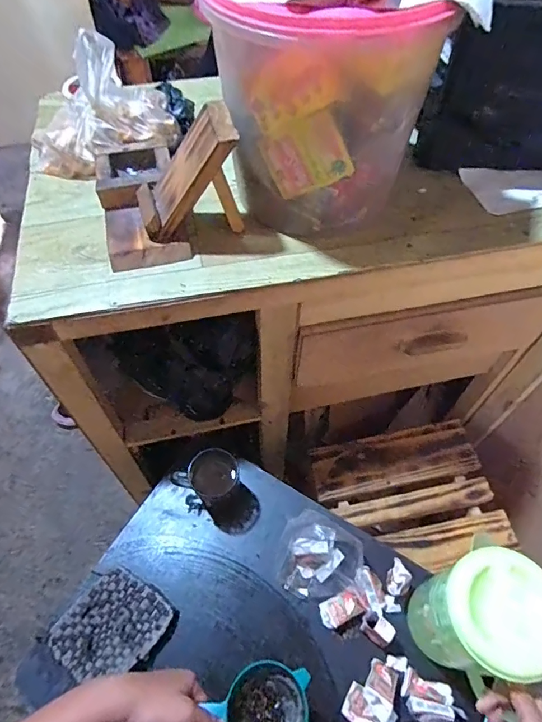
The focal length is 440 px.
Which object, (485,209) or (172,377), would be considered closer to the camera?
(485,209)

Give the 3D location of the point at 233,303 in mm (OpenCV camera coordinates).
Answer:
(-45, -71, 541)

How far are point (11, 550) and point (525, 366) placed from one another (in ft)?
4.78

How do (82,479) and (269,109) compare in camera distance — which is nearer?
(269,109)

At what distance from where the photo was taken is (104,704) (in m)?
0.39

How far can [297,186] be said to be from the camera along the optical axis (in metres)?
0.51

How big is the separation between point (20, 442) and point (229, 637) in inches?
49.44

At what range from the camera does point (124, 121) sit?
636 mm

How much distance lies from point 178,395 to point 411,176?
516 millimetres

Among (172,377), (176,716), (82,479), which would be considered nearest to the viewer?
(176,716)

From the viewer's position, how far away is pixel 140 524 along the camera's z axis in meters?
0.66

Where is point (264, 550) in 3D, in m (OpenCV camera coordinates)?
(-0.009, 0.272, 0.638)

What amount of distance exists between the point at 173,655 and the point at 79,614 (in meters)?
0.14

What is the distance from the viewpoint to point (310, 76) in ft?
1.38

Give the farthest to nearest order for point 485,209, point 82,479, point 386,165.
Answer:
point 82,479 > point 485,209 > point 386,165

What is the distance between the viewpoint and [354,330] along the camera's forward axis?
0.65m

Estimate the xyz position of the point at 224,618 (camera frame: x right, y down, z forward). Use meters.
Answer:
(-0.061, 0.343, 0.591)

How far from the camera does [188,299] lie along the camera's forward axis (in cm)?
52.6

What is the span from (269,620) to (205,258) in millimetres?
481

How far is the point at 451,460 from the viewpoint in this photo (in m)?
0.82

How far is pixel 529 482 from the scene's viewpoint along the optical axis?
874 millimetres

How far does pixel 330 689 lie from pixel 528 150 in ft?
2.45

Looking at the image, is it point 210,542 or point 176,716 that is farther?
point 210,542
